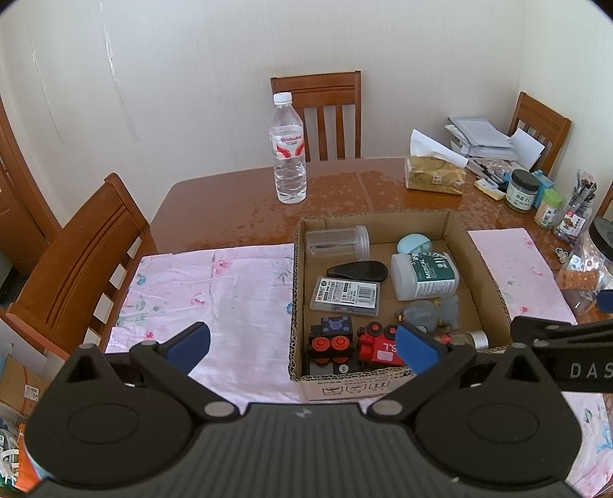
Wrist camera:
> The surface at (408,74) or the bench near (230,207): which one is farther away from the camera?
the surface at (408,74)
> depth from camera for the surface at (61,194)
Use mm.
1297 millimetres
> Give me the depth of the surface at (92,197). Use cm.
45.8 centimetres
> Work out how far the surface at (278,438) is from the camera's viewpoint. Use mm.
50 millimetres
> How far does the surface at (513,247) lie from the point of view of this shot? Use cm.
42.4 centimetres
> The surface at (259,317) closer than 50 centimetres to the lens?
yes
